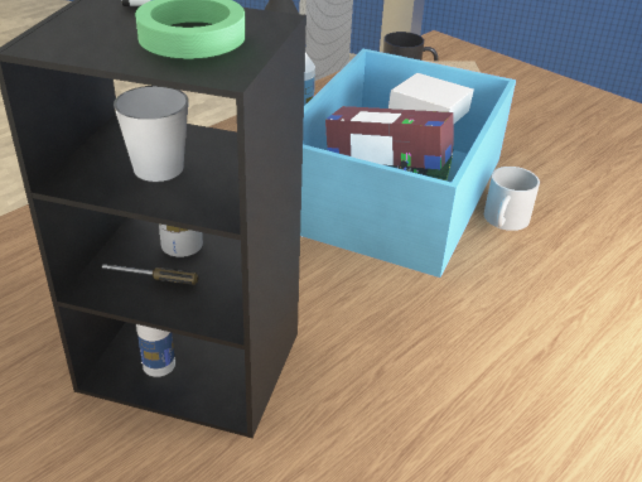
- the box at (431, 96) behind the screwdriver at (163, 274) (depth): 16.3in
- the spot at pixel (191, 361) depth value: 39.6in
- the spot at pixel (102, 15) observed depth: 30.0in
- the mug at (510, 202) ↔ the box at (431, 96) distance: 9.1in
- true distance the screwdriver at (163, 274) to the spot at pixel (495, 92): 30.7in
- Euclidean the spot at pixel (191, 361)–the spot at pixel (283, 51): 18.5in
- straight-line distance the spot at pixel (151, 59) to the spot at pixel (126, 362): 18.6in
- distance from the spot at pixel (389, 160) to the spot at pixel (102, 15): 22.3in
